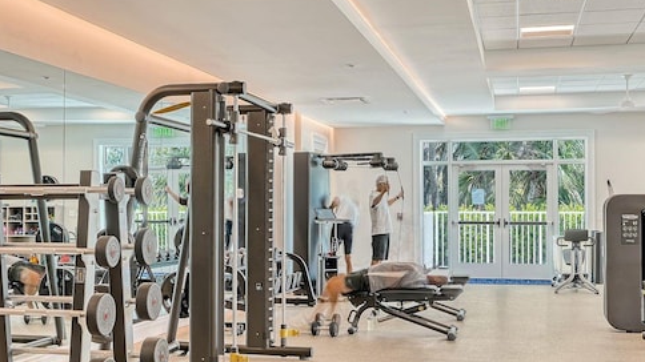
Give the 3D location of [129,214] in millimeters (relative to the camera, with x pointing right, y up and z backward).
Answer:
(-1165, -205, -4682)

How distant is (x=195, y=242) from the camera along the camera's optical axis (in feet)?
15.6

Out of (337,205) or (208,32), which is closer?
(208,32)

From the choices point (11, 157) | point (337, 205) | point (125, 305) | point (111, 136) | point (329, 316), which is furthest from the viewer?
point (337, 205)

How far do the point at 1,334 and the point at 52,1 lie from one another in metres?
2.45

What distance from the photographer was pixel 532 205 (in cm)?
1272

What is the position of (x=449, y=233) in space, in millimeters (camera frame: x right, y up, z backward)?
(2112, -876, -13032)

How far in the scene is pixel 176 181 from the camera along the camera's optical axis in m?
7.40

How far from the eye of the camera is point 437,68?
8.23 metres

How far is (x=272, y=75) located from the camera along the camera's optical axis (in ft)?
25.7

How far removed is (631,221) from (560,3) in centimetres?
209

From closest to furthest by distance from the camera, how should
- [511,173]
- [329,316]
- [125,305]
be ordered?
[125,305] < [329,316] < [511,173]

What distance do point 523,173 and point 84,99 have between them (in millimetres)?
8607

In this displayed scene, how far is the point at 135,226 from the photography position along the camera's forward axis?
273 inches

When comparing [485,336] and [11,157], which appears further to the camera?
[485,336]

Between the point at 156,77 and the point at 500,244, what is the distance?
758cm

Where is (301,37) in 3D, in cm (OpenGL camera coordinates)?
(-16, 111, -609)

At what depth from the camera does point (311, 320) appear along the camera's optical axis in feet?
24.1

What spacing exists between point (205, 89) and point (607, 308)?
453 cm

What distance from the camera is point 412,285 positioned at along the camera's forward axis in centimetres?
695

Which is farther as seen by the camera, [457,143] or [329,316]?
[457,143]

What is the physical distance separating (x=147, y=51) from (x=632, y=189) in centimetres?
852

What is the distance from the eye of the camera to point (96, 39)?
19.2 feet
